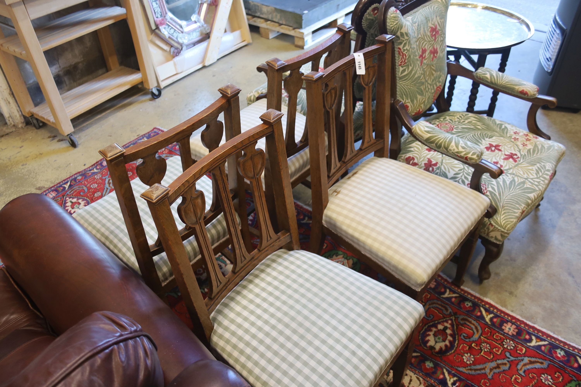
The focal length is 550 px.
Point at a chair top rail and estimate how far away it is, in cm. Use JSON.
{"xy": [179, 128], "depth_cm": 133.5}
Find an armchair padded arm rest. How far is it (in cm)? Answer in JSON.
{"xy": [447, 143], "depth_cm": 173.6}
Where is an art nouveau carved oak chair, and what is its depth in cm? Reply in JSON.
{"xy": [383, 186], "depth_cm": 169.3}
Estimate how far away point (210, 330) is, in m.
1.368
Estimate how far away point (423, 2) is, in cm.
192.7
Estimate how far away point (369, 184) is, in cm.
170.1
